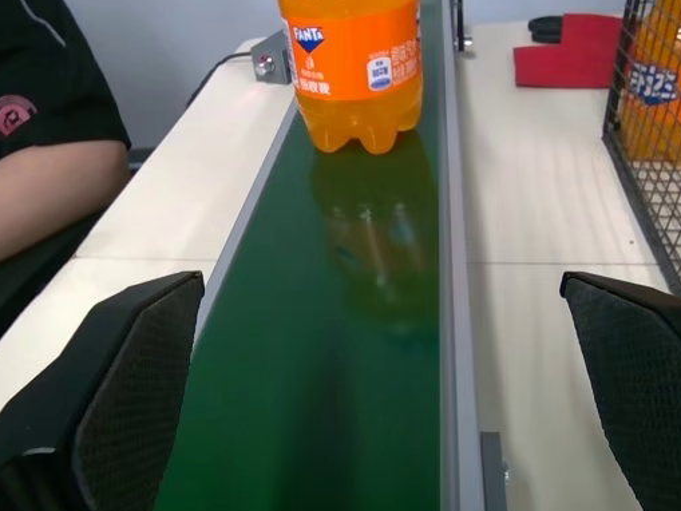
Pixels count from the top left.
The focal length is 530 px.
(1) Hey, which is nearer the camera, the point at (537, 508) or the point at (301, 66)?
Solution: The point at (537, 508).
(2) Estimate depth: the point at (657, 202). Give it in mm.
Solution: 304 millimetres.
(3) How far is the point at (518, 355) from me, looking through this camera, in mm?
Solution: 239 millimetres.
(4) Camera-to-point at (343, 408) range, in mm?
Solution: 147 millimetres.
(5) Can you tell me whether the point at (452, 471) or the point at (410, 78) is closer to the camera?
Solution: The point at (452, 471).
